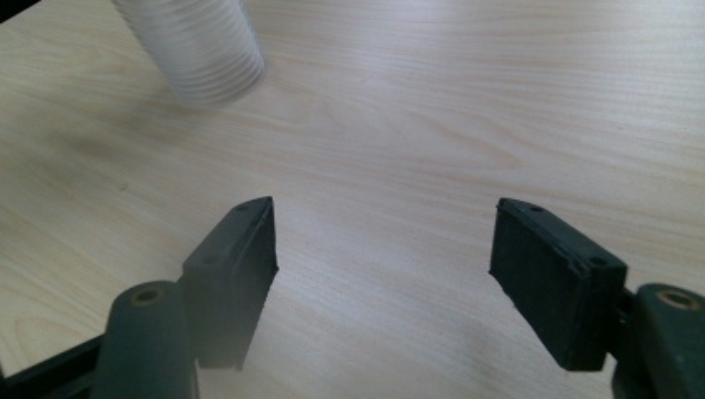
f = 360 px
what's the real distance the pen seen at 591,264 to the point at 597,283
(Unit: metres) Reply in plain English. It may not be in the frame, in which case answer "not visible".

not visible

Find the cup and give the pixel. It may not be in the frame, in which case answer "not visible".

200,50

